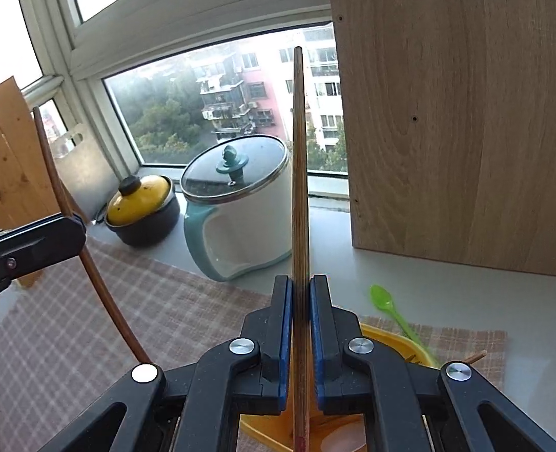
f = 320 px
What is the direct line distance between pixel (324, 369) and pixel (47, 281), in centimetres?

78.0 centimetres

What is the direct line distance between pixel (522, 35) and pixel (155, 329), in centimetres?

61.2 centimetres

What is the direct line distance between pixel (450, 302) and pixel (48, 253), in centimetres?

41.9 centimetres

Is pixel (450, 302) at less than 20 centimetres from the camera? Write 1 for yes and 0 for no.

0

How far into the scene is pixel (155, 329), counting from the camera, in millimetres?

446 millimetres

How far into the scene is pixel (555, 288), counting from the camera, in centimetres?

30.8 centimetres

